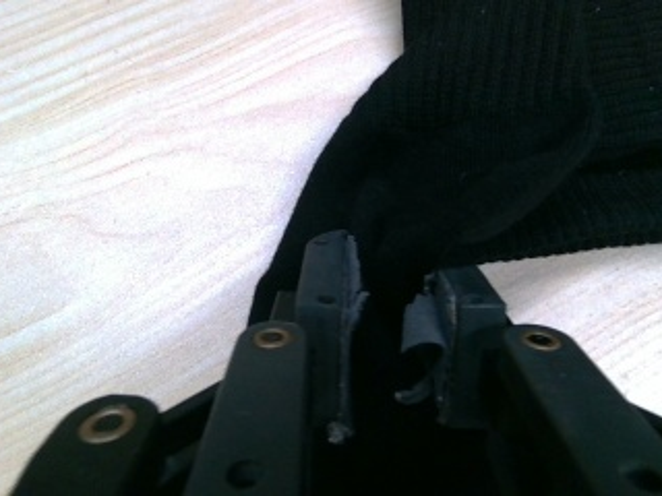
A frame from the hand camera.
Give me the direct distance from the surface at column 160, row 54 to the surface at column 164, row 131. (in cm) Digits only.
2.7
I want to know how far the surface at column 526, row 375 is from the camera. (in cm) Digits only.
6.3
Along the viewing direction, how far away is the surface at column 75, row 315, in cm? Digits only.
11.8
